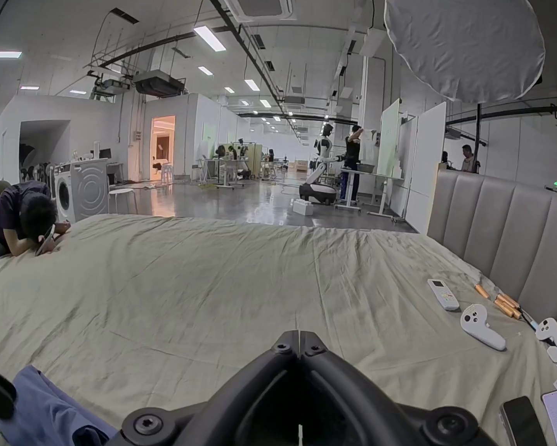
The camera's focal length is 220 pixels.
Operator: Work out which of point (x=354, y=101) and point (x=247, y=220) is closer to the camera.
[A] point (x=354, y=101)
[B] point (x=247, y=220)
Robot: [B]
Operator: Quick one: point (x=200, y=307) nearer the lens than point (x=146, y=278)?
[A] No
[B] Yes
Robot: [B]
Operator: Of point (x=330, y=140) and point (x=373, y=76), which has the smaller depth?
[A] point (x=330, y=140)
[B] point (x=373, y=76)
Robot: [A]
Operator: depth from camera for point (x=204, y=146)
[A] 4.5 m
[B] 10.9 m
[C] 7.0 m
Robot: [C]
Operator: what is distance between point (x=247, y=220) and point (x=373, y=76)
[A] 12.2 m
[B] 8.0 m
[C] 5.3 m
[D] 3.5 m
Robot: [C]
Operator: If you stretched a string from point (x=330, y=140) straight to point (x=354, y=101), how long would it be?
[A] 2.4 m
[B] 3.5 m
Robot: [B]
